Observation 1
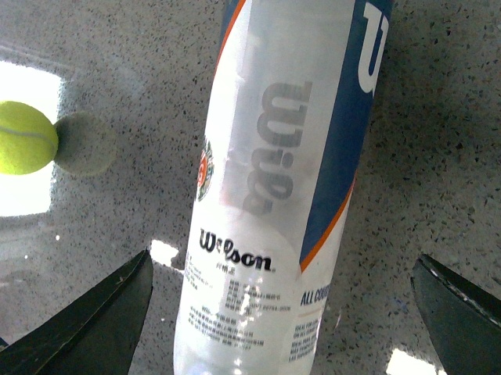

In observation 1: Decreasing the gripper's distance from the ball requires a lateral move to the left.
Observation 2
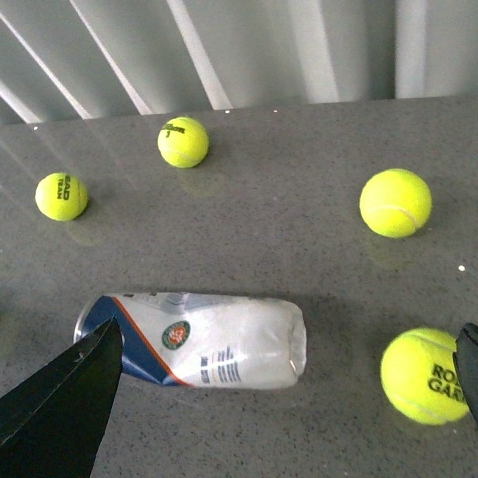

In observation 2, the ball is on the right.
